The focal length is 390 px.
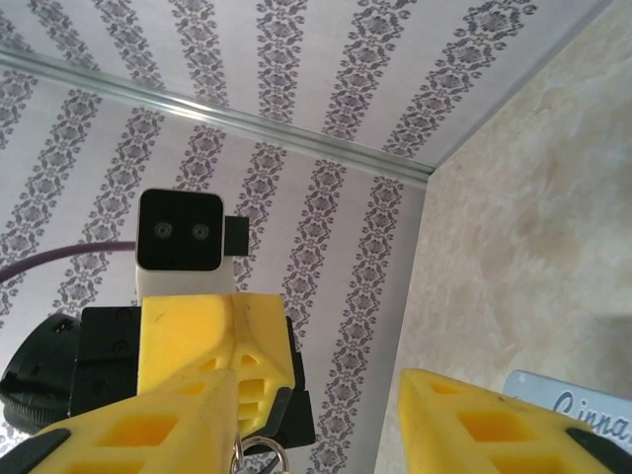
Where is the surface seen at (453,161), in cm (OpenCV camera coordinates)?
(24.5, -14.2, 69.1)

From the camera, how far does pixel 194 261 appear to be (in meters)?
0.20

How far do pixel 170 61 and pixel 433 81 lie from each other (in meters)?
0.47

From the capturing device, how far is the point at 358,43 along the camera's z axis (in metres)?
0.57

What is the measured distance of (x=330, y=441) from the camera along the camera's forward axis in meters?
0.72

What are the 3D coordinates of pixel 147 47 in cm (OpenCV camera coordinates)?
(-30.3, -34.7, 69.1)

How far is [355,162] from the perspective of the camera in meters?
0.85

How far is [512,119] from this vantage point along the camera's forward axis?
20.05 inches

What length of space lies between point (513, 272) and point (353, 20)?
15.29 inches

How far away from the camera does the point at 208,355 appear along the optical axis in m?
0.11

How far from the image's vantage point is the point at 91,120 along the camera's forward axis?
2.642 feet

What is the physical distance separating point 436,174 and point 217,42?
460mm

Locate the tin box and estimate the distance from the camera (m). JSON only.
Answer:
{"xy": [579, 407], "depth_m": 0.196}

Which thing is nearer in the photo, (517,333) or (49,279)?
(517,333)

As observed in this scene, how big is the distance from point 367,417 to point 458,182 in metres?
0.47

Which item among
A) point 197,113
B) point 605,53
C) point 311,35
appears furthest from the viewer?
point 197,113

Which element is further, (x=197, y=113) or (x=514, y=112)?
(x=197, y=113)

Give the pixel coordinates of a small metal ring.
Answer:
(259, 452)

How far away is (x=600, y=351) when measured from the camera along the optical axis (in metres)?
0.28
